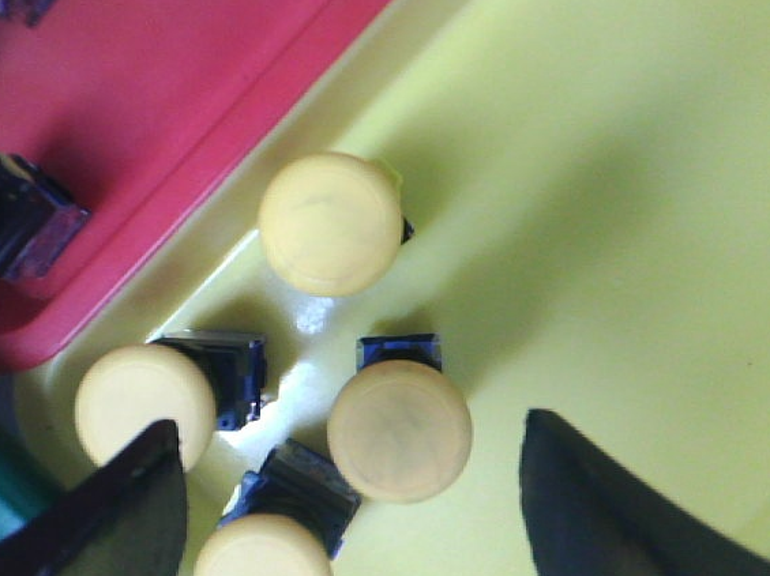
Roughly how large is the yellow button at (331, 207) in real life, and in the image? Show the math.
Real size ≈ 3.7 cm
Edges: (331, 153), (331, 296)
Size in the image = 296 - 153 = 143 px
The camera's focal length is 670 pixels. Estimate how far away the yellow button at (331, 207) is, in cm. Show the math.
Depth = focal length * real size / size in the image = 670 * 3.7 / 143 = 17.3 cm
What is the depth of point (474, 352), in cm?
24.7
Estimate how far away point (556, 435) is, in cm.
10.3
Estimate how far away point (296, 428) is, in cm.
25.4
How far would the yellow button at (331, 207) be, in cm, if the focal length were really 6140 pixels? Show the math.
Depth = focal length * real size / size in the image = 6140 * 3.7 / 143 = 158.9 cm
